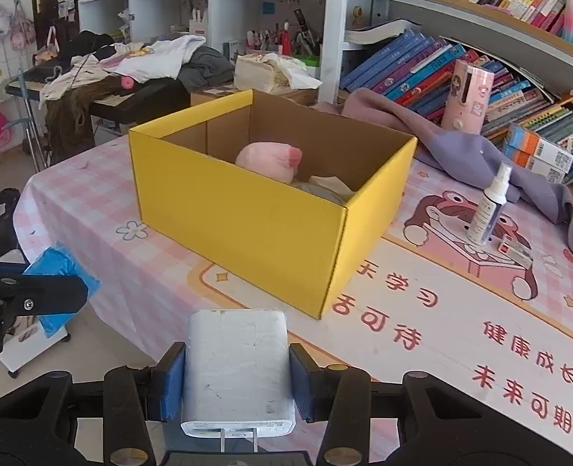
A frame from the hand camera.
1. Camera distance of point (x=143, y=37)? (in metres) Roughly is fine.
It's 1.14 metres away.
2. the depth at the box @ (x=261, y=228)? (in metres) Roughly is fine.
It's roughly 0.30 metres from the lens.
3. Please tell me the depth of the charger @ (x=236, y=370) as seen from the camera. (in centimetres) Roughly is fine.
12 centimetres.
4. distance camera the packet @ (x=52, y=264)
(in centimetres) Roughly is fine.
I'd estimate 15 centimetres.
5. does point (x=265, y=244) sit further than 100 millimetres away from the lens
Yes
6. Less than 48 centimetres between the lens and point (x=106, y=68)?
No
